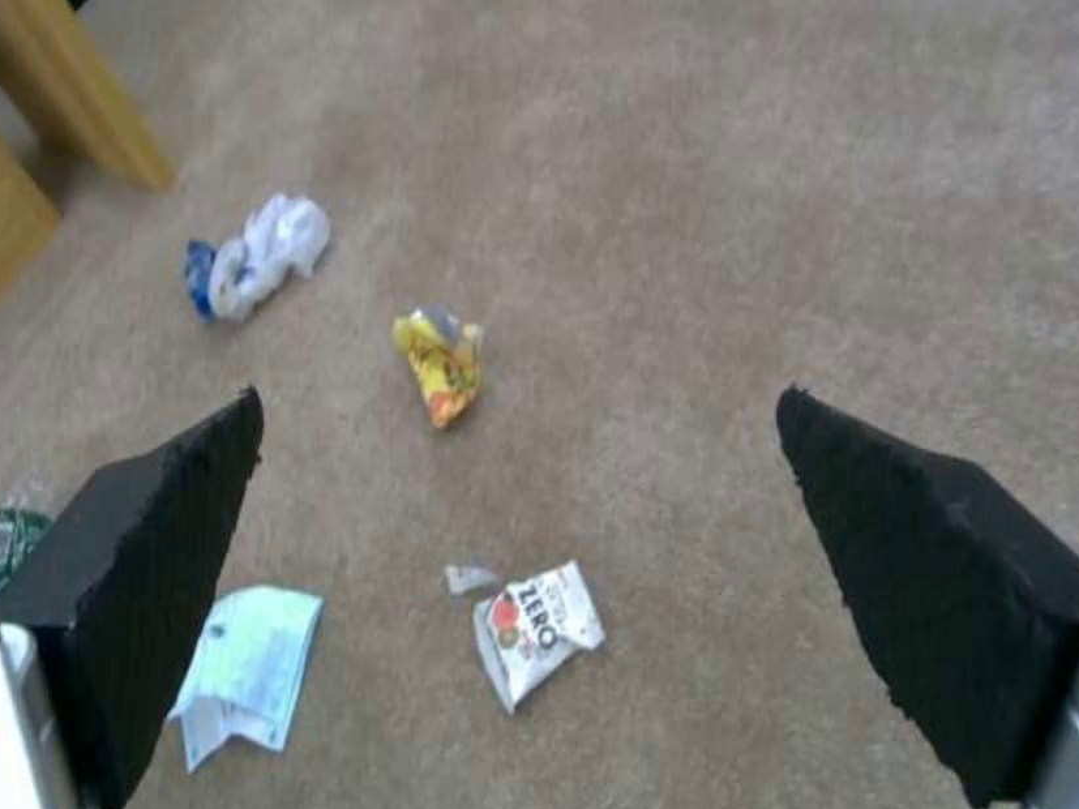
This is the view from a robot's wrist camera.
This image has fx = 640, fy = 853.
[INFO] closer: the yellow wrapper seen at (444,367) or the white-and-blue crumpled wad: yellow wrapper
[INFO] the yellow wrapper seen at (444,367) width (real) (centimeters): 6.0
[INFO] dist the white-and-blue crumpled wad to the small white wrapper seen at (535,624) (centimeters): 40.2
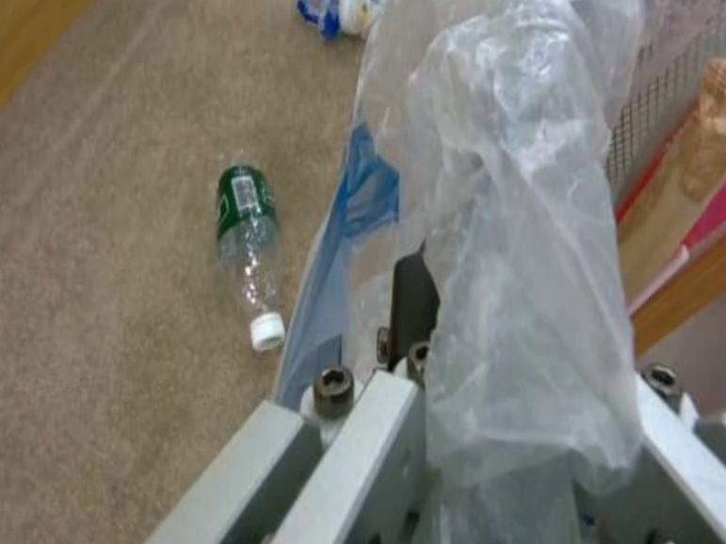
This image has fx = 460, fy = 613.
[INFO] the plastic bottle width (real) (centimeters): 5.5
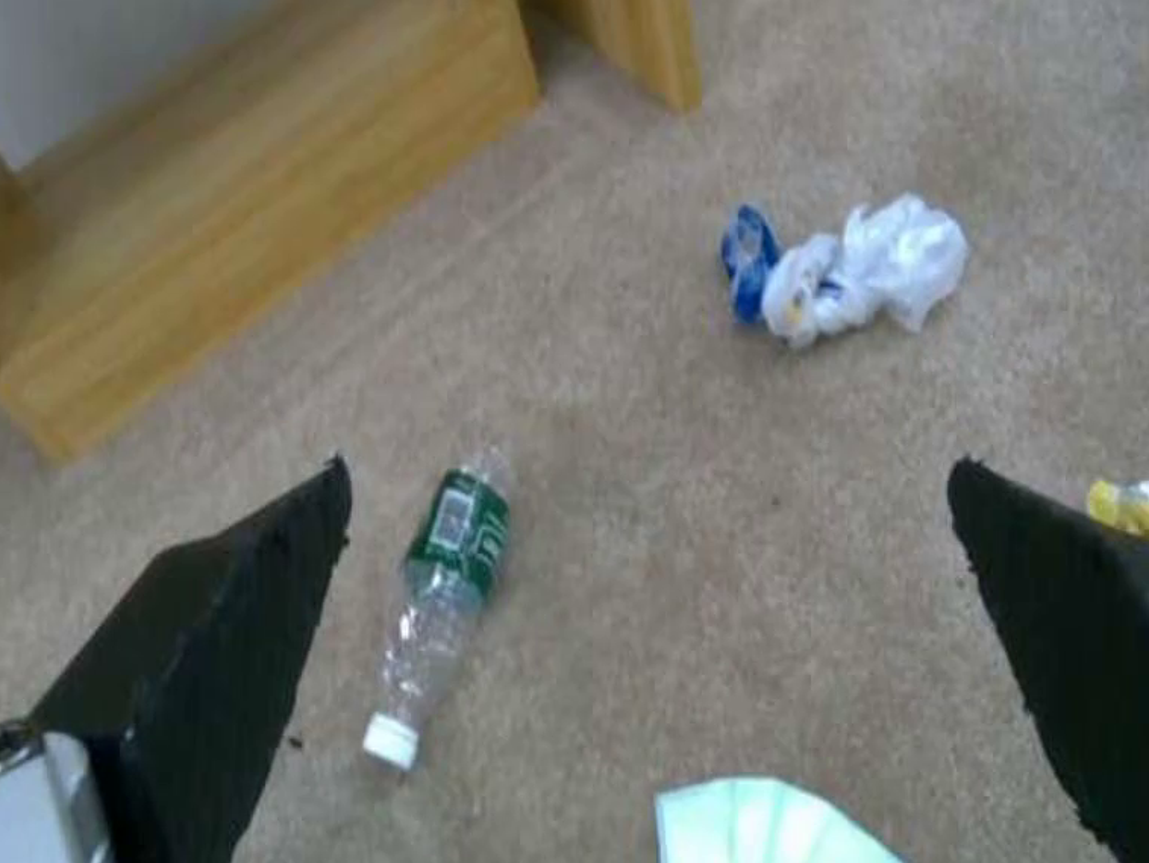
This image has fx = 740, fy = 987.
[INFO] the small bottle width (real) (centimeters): 4.4
